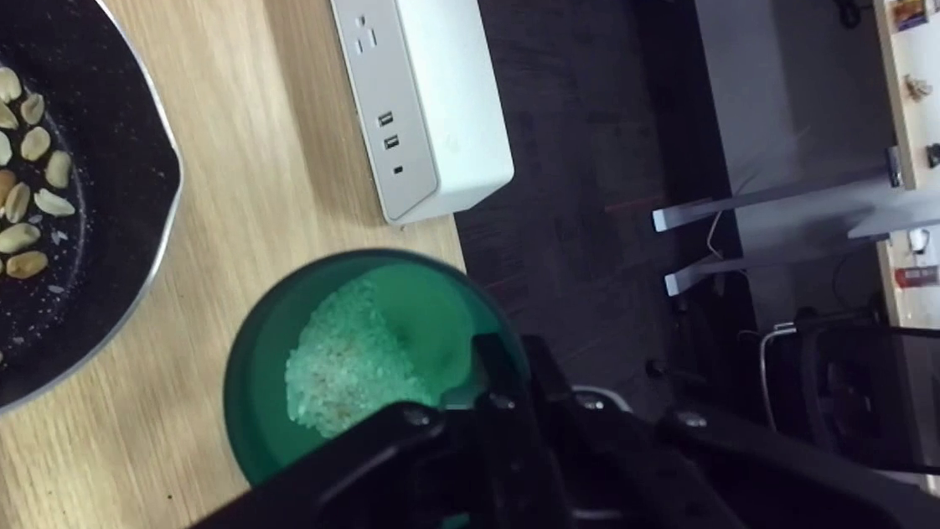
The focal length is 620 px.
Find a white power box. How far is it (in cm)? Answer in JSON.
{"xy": [413, 38], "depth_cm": 34.9}
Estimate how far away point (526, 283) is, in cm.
202.3
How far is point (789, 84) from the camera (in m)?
3.128
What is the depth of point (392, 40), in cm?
35.4
